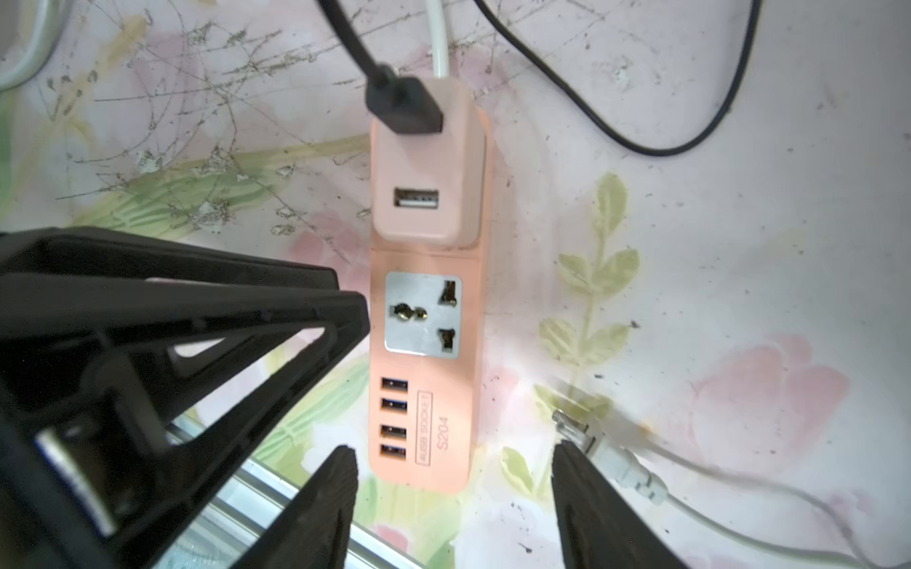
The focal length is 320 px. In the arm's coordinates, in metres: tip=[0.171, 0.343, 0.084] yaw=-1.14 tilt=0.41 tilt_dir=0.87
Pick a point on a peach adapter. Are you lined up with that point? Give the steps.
Peach adapter: at (432, 172)
Going straight down, the gripper lands at: (471, 393)
Error right in the image ~ -0.004 m
Error up in the image ~ 0.077 m
Image right, in the arm's axes = (cos(yaw), sin(yaw)) = (cos(-1.14), sin(-1.14)) = (0.418, -0.909)
Image up, in the arm's axes = (-sin(yaw), cos(yaw)) = (0.909, 0.418)
Move = error right * image right + error up * image up = -0.004 * (0.418, -0.909) + 0.077 * (0.909, 0.418) = (0.068, 0.036) m
New position = tip + move = (0.171, 0.343) + (0.068, 0.036) = (0.239, 0.379) m
Length of the move = sqrt(0.068**2 + 0.036**2) = 0.077 m
Lined up (within 0.02 m)? 0.077 >= 0.02, so no
